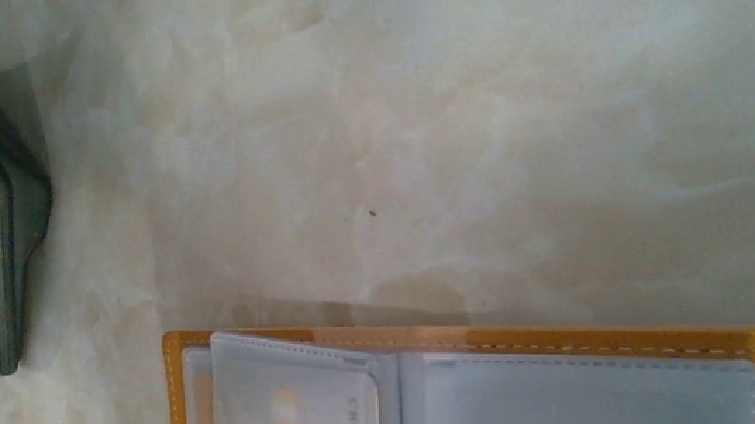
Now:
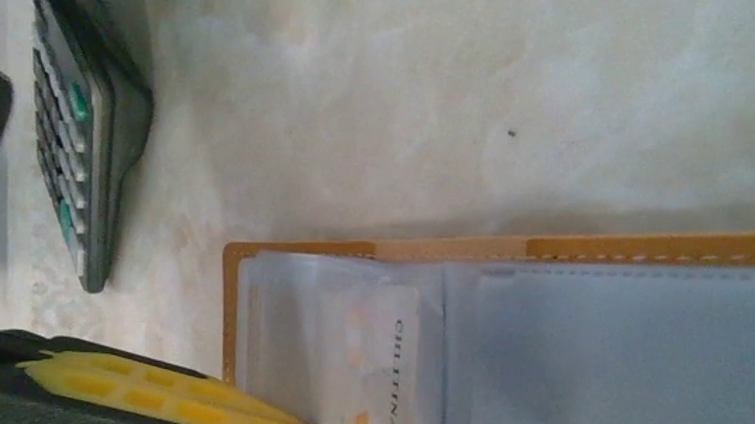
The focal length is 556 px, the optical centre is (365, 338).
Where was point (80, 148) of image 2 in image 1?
out of view
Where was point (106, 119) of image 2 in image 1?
[4, 209]
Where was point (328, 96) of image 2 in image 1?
[217, 182]
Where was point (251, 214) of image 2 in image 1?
[159, 290]
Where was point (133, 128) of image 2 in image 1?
[33, 214]
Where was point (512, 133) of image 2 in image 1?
[372, 212]
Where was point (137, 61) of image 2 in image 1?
[30, 147]
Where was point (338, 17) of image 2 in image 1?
[218, 114]
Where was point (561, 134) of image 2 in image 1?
[410, 213]
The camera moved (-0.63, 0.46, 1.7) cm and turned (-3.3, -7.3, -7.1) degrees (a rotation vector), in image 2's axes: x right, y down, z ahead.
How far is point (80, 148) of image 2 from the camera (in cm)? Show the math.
Same point in image 1: out of view, so can't triangulate
Depth by eye ≈ 22.2 cm
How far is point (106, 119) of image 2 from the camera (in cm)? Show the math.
Same point in image 1: (4, 209)
Lens distortion: small
Without the rotation = (4, 209) rotated by (3.3, 7.3, 7.1) degrees = (111, 147)
Disparity in y = 147 − 119 = 28 px
Pixels from centre = 147 − 338 = -191 px
Depth = (focal length × move down − pixels from centre × move ahead) ÷ disparity = (556 × 0.46 − (-191) × 1.7) ÷ 28 = (255.76 − (-324.7)) ÷ 28 = 580.46 ÷ 28 = 20.7 cm
